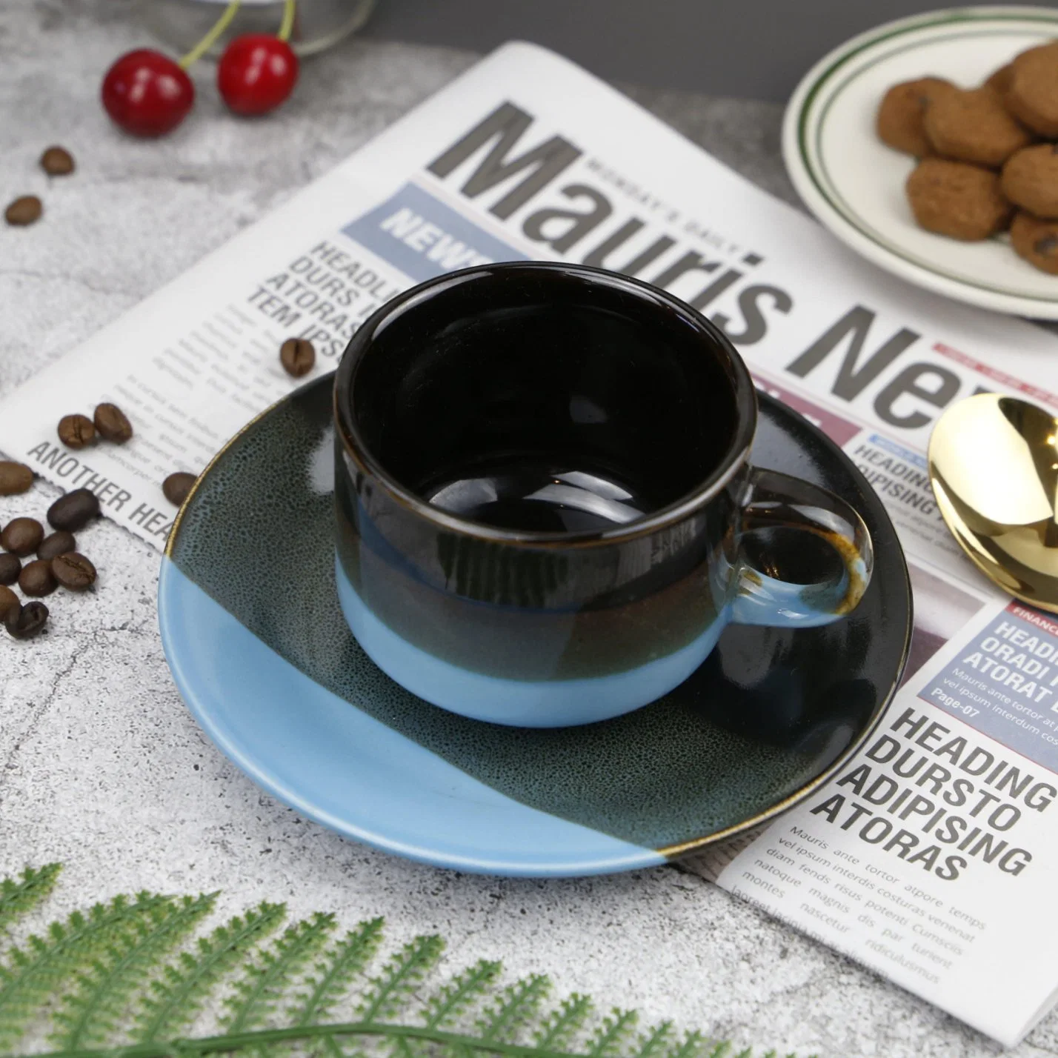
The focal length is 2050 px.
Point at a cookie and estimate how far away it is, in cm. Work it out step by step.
Position in the image: (956, 199)
Endpoints: (907, 179), (1007, 219)
Size in the image = sqrt((1007 - 907)^2 + (219 - 179)^2) = 108 px
True size: about 2.8 cm
Depth = focal length * true size / size in the image = 2050 * 2.8 / 108 = 53.1 cm
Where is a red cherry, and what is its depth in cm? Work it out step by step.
Position in the image: (147, 92)
Endpoints: (106, 76), (190, 109)
Size in the image = sqrt((190 - 106)^2 + (109 - 76)^2) = 90 px
True size: about 2.6 cm
Depth = focal length * true size / size in the image = 2050 * 2.6 / 90 = 59.2 cm
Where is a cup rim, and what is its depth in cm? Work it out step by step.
Position in the image: (527, 534)
Endpoints: (333, 395), (756, 423)
Size in the image = sqrt((756 - 333)^2 + (423 - 395)^2) = 424 px
True size: about 7.9 cm
Depth = focal length * true size / size in the image = 2050 * 7.9 / 424 = 38.2 cm
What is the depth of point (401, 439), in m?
0.44
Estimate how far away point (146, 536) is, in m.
0.48
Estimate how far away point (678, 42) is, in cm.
62.2
